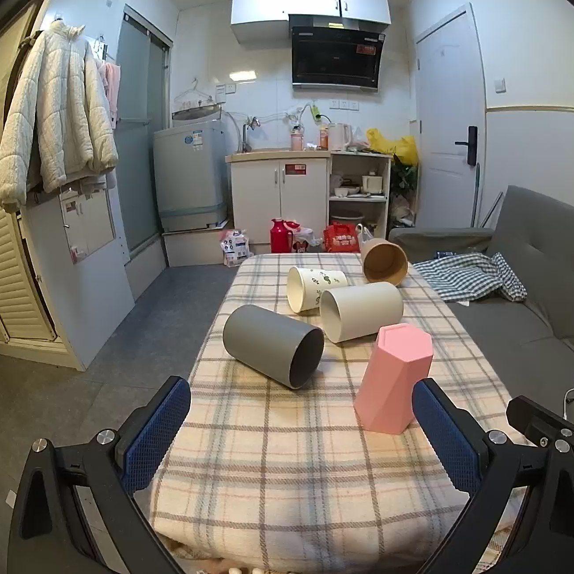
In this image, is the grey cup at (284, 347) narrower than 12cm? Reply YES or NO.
YES
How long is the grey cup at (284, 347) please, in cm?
11.8
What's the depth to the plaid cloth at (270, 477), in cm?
19.9
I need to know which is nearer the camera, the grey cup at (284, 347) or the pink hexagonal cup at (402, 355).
pink hexagonal cup
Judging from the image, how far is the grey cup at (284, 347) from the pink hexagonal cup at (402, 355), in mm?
115
